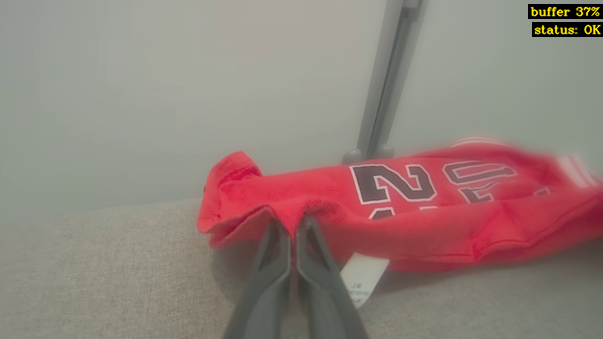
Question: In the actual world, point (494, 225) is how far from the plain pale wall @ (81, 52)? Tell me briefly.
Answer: Just about 502 millimeters.

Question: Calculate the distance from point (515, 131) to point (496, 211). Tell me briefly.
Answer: Just about 603 millimeters.

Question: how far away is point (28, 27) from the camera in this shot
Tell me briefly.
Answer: That's 375 millimeters.

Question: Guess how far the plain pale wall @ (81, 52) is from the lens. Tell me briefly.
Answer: Somewhere near 407 millimeters.

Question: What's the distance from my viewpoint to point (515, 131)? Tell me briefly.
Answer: 723 millimeters or so.

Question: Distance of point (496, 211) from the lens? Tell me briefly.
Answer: Somewhere near 239 millimeters.

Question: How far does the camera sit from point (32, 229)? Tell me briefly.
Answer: 240 millimeters or so.

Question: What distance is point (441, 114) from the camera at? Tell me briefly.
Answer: It's 644 millimeters away.

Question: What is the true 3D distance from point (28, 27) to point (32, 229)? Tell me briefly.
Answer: Best guess: 279 millimeters.

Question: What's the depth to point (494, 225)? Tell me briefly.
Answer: 236 millimeters from the camera.

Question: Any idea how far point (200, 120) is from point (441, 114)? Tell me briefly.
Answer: ~464 millimeters

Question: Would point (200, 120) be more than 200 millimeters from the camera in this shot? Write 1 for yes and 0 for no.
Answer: 1

